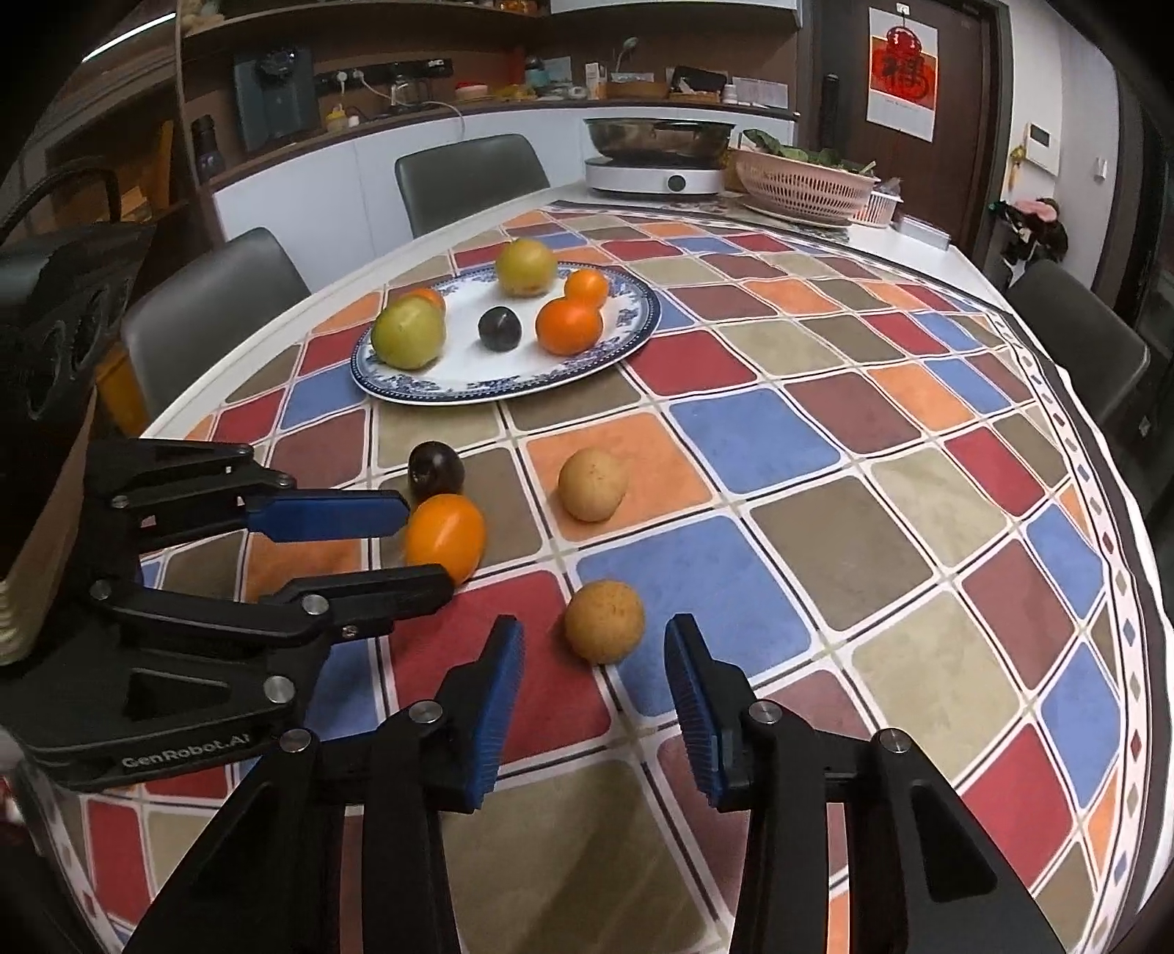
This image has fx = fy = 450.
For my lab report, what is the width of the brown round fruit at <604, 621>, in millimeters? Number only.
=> 25
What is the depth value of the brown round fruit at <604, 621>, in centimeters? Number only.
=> 13
